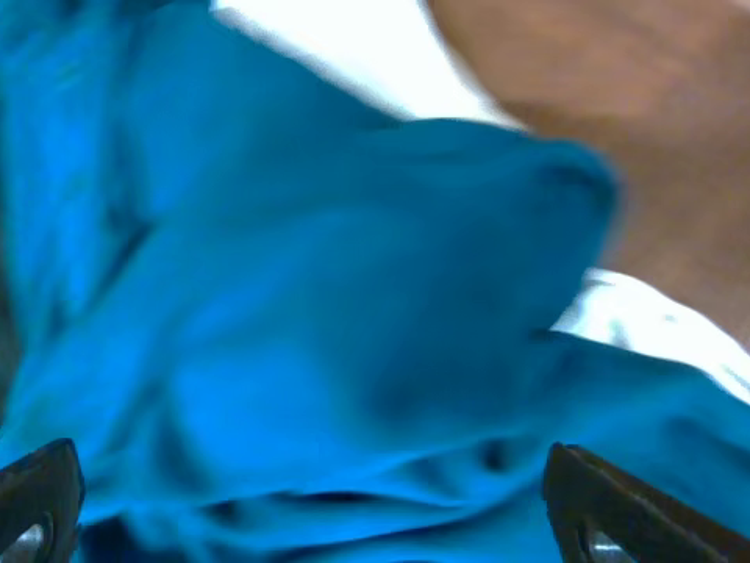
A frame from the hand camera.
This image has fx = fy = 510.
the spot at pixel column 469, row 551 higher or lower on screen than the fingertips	Lower.
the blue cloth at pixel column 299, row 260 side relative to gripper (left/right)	Left.
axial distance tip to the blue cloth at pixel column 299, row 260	125 mm.
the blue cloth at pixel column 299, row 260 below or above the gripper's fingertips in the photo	Above.
